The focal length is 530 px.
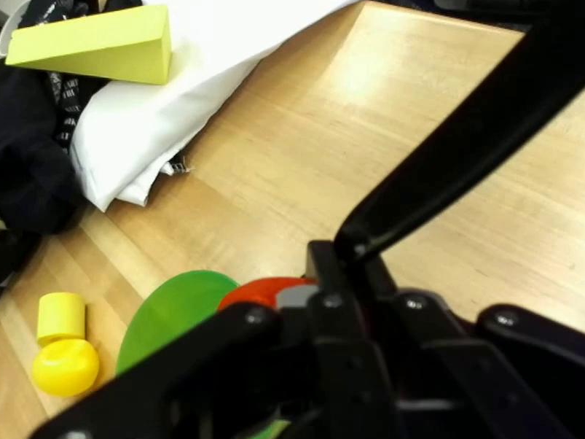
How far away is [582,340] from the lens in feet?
0.382

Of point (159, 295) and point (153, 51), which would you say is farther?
point (153, 51)

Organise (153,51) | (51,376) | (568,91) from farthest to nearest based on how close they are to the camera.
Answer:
(153,51), (51,376), (568,91)

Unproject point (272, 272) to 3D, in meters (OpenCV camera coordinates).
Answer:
(-0.014, 0.036, 0.366)

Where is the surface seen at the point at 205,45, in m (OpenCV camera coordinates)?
(-0.076, -0.152, 0.463)

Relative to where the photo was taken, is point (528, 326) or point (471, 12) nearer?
point (528, 326)

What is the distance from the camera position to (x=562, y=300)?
0.885 feet

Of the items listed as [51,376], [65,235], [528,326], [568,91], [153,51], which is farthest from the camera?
[65,235]

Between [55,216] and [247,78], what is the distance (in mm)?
214

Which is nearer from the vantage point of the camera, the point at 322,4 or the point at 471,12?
the point at 322,4

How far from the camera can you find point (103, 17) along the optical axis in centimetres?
44.9

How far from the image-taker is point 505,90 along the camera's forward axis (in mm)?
100

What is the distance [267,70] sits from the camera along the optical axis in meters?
0.440

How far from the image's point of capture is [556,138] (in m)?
0.299

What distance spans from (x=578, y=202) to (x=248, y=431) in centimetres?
23.2

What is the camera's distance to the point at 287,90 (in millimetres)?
421

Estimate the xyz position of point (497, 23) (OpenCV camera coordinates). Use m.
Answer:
(0.170, -0.163, 0.461)

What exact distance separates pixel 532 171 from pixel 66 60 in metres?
0.381

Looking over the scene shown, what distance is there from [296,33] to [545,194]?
0.239 meters

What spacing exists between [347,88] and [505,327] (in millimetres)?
293

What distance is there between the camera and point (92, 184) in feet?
1.509

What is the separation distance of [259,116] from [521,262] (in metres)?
0.227

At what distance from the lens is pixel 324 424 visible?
0.082 meters
